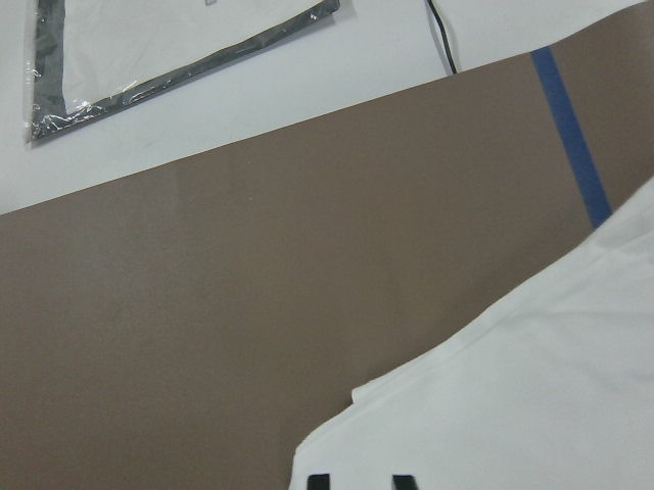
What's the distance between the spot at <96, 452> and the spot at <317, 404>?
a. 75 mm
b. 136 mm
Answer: b
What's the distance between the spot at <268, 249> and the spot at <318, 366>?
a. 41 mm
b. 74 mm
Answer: b
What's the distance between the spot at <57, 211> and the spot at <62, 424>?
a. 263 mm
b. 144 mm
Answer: b
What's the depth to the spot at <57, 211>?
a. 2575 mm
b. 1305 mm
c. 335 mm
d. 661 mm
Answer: c
